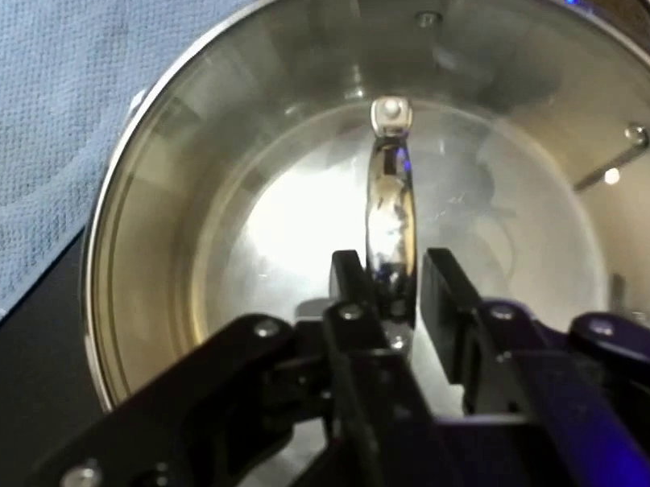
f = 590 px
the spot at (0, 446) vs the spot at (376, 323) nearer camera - The spot at (376, 323).
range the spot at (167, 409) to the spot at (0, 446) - 0.31 m.
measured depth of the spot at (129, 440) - 0.09 m.
